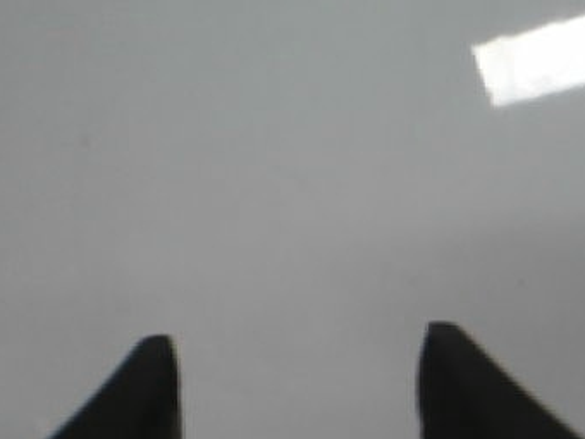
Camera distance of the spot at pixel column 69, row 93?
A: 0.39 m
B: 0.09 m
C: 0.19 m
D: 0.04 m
A
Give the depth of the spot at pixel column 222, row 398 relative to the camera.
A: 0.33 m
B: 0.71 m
A
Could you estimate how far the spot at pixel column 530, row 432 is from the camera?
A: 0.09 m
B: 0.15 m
A
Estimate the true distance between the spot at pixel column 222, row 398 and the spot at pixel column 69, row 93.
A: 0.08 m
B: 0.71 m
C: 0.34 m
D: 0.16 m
D
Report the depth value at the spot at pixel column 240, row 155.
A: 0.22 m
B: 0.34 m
B
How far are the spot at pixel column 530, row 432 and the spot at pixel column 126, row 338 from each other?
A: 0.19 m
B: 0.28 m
B
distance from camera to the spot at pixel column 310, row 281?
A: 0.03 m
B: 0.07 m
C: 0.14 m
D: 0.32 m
D
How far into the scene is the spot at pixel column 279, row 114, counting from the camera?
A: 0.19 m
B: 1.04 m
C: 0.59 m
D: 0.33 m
D
